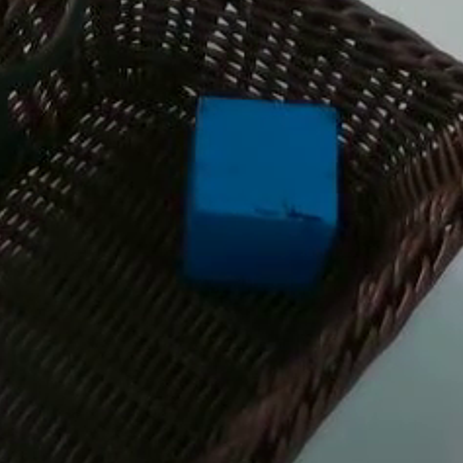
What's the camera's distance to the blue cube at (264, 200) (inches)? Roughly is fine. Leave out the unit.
16

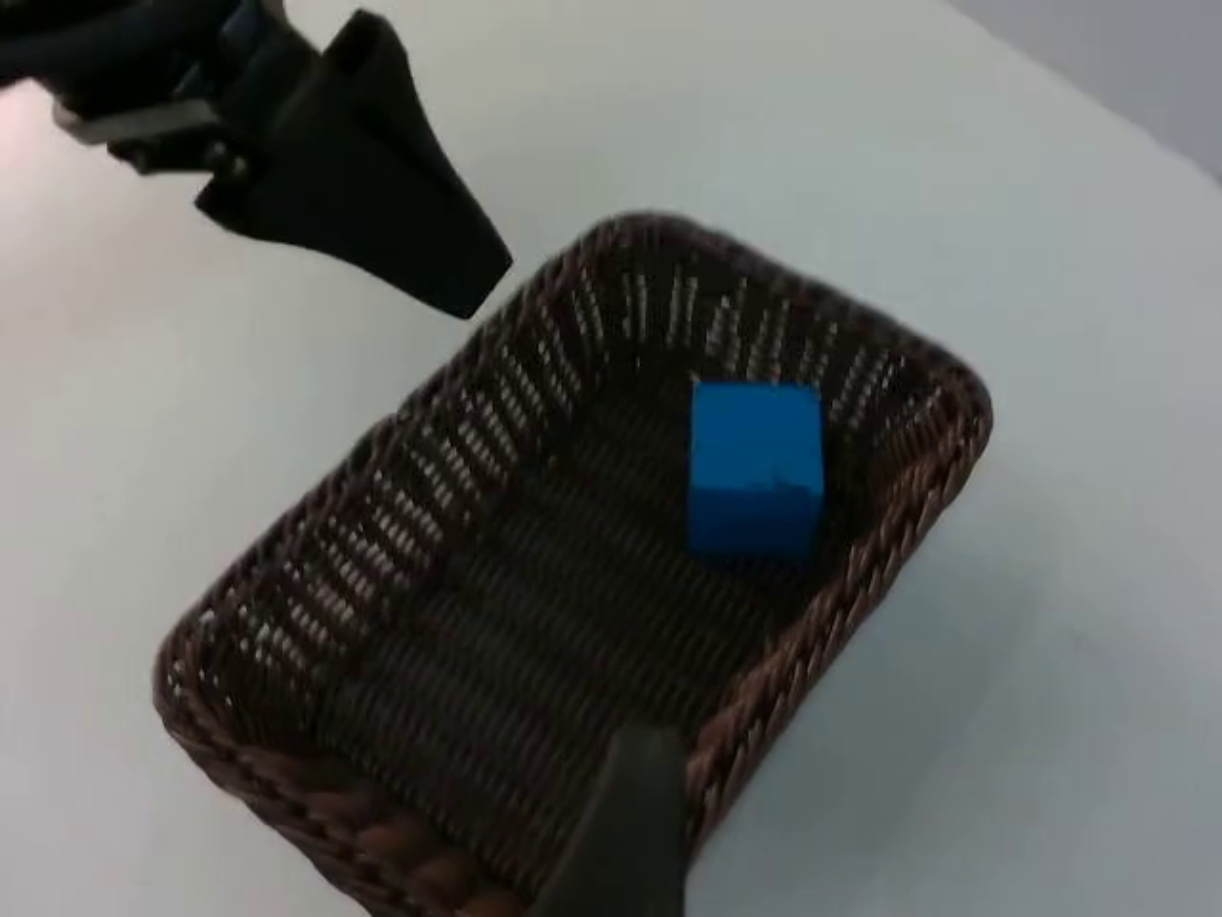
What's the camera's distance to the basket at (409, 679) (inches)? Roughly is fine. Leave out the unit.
18

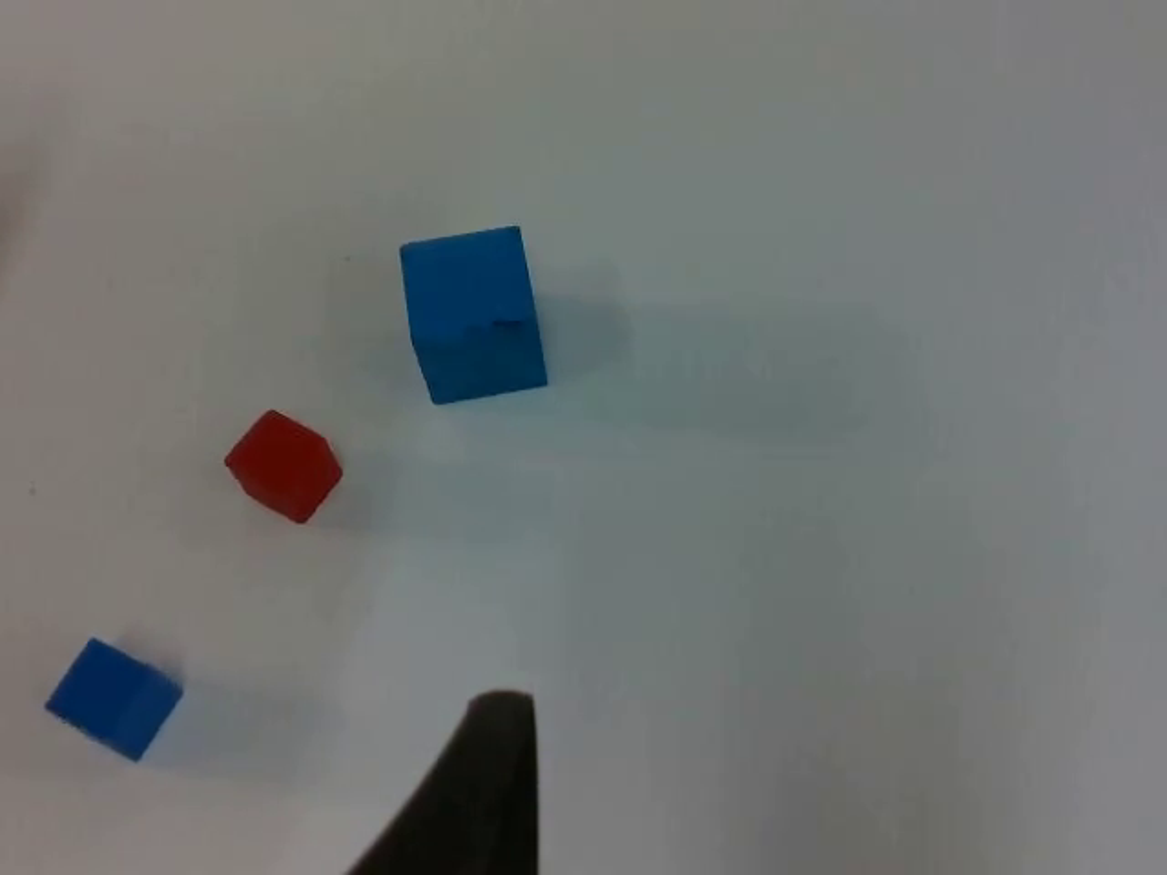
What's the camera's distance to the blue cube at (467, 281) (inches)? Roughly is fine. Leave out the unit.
17

